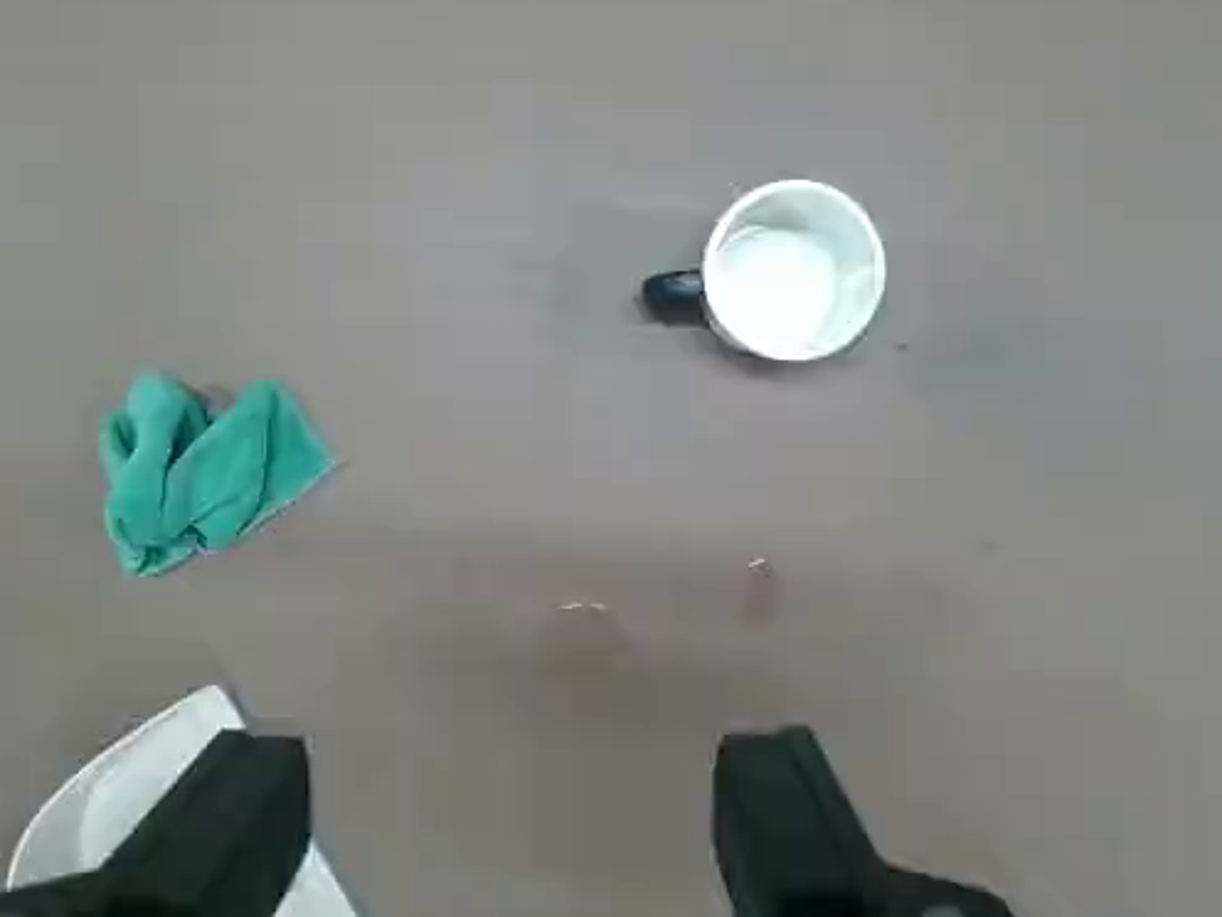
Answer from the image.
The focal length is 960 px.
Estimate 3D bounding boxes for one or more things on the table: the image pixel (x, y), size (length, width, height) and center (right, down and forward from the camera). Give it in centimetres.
green cloth: [183, 479], [13.5, 10.9, 4.4], [-25.2, 0.0, 57.2] cm
white mug: [797, 269], [12.5, 9.6, 7.4], [9.0, -11.0, 55.0] cm

